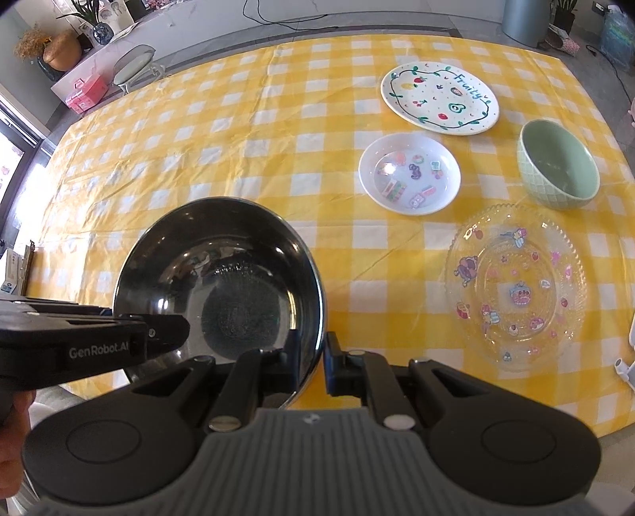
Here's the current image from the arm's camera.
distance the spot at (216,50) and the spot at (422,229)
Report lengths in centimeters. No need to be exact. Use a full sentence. Between the spot at (216,50) and the spot at (422,229), the distance is 161 cm.
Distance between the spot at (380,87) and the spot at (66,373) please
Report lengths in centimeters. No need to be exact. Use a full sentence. A string stretched from the spot at (380,87) to the spot at (66,373) would measure 40 cm.
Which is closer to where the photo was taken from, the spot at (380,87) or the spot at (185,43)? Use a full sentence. Between the spot at (380,87) and the spot at (185,43), the lens is nearest to the spot at (380,87).
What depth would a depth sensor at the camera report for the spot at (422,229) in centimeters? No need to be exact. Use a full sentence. As far as I can tell, the spot at (422,229) is 25 cm from the camera.
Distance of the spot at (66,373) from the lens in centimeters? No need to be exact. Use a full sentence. Looking through the camera, the spot at (66,373) is about 6 cm away.
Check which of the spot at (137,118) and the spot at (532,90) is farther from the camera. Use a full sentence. Of the spot at (137,118) and the spot at (532,90), the one farther from the camera is the spot at (137,118).
